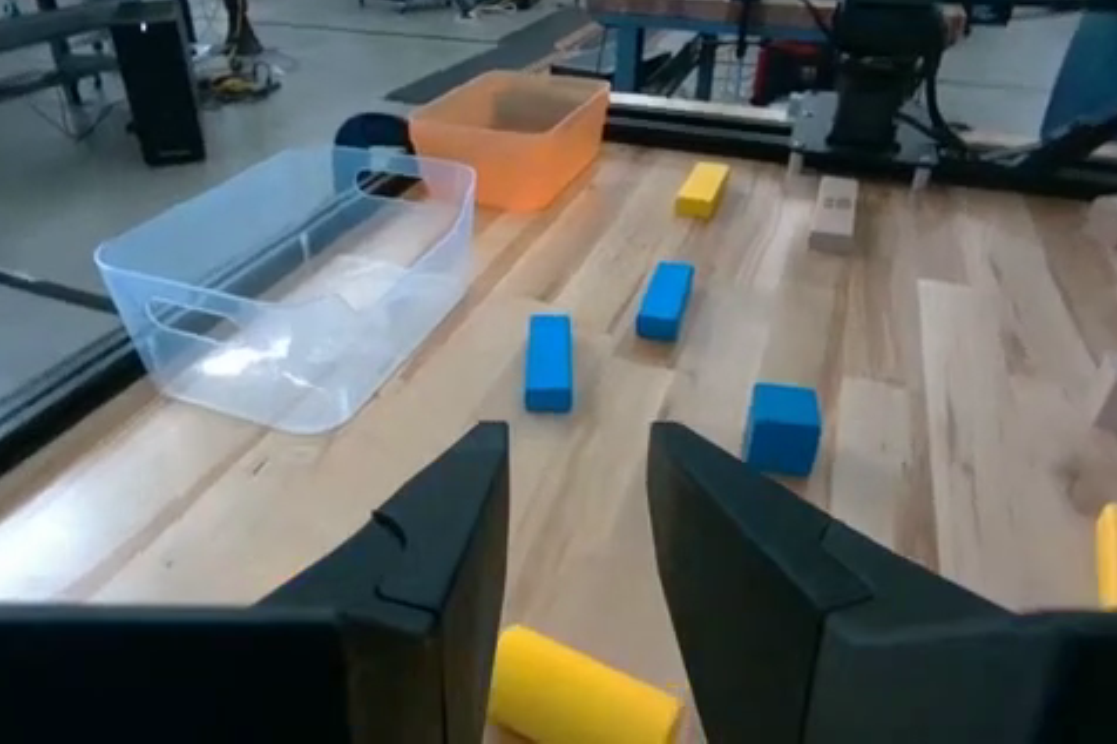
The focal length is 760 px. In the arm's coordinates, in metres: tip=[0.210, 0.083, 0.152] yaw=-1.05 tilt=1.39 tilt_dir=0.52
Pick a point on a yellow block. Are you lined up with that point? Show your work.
Yellow block: pixel (576, 686)
Spot straight below the gripper: below the image
Error right in the image: about 0.007 m
Error up in the image: about 0.064 m
Image right, in the arm's axes = (cos(yaw), sin(yaw)) = (cos(-1.05), sin(-1.05)) = (0.498, -0.867)
Image up, in the arm's axes = (-sin(yaw), cos(yaw)) = (0.867, 0.498)
Move = error right * image right + error up * image up = 0.007 * (0.498, -0.867) + 0.064 * (0.867, 0.498) = (0.059, 0.026) m
Target = tip + move = (0.210, 0.083) + (0.059, 0.026) = (0.269, 0.109) m
Length of the move = sqrt(0.059^2 + 0.026^2) = 0.064 m
Lined up (within 0.02 m)? 0.064 >= 0.02, so no
